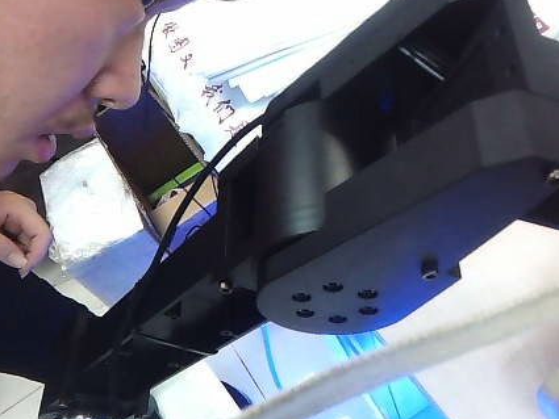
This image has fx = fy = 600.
[request] dist the spot at pixel x=19, y=386 to the spot at pixel x=493, y=294 (m)? Just the number.
[reply] 1.302
[request] I need to know which is nearer the camera, the spot at pixel x=370, y=313 or the spot at pixel x=19, y=386.
[reply] spot at pixel x=370, y=313
[request] Tell me which of the spot at pixel x=391, y=86 and the spot at pixel x=353, y=258 is more distant from the lens.
[reply] spot at pixel x=391, y=86
[request] Is it more than 3 m from the camera to the spot at pixel x=236, y=351?
[reply] no
[request] in the picture how much farther away the spot at pixel x=493, y=294 is than the spot at pixel x=311, y=146
I need it in m. Just the number.
[reply] 0.275
